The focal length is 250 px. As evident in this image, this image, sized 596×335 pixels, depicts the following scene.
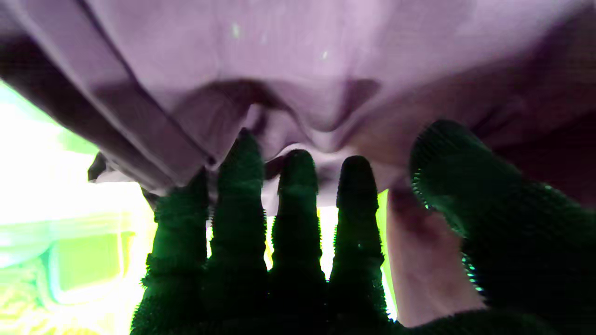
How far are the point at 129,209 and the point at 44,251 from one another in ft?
0.940

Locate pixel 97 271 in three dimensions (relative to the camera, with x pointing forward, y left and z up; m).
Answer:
(0.434, 0.338, -0.174)

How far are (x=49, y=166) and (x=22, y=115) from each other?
6.1 centimetres

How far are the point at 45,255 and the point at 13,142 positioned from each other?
460mm

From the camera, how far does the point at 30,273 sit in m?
0.400

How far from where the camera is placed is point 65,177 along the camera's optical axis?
0.151 meters

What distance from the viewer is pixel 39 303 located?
1.277 feet

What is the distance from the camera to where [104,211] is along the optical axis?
263 millimetres

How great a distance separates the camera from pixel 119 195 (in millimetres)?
218

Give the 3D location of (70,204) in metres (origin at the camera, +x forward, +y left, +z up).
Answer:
(0.210, 0.186, -0.028)

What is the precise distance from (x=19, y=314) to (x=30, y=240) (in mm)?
115

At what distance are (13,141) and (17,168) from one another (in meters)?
0.035

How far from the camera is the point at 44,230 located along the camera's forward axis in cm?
30.1

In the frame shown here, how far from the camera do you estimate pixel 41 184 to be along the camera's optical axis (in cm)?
15.3

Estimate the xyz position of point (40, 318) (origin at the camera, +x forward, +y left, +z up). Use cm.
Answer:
(38.1, 38.9, -22.6)

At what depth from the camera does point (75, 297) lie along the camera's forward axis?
41.0 cm

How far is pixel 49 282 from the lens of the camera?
1.327 feet
